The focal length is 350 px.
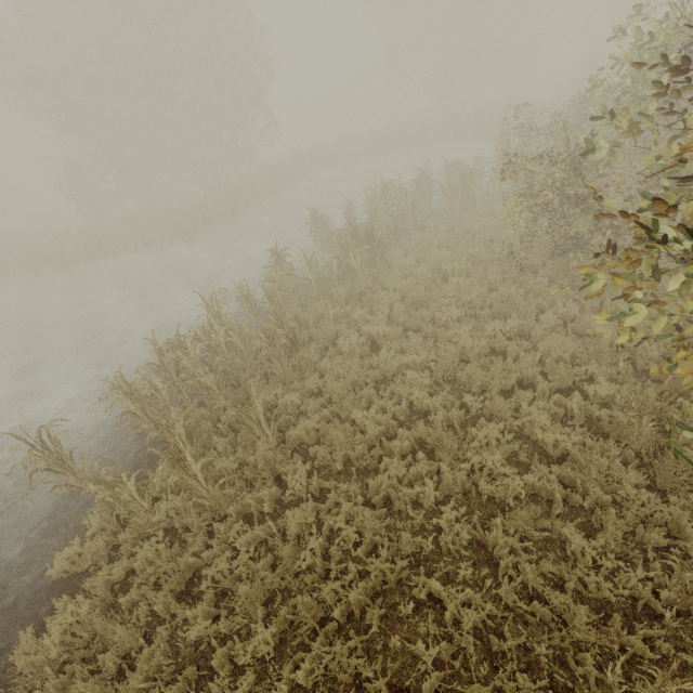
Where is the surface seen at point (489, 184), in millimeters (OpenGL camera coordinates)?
(7007, 7906, -16922)

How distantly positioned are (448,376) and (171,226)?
20.0m

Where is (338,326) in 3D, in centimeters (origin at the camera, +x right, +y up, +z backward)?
(-21, 53, -913)

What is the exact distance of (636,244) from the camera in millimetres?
3273

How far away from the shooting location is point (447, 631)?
4.07 metres

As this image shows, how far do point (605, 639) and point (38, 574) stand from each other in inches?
325

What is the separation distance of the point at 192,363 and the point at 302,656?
5.83 metres

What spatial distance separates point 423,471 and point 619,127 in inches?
203

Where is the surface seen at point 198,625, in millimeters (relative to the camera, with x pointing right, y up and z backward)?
(-1850, -3489, -4336)

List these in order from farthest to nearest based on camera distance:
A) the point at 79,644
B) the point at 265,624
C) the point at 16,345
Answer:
the point at 16,345, the point at 79,644, the point at 265,624

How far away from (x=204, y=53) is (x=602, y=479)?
31924 millimetres

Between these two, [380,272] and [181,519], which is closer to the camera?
[181,519]

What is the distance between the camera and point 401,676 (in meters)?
3.86

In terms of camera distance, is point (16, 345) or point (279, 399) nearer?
point (279, 399)

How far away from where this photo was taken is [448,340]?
7.99 m

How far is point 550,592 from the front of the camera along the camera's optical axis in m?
3.78

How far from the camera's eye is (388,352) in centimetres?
816

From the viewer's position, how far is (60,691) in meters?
4.28

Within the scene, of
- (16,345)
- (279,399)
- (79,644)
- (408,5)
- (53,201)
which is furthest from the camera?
(53,201)

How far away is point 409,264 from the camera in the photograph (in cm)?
1109

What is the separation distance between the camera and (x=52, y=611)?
17.4 ft

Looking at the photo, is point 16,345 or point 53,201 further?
point 53,201
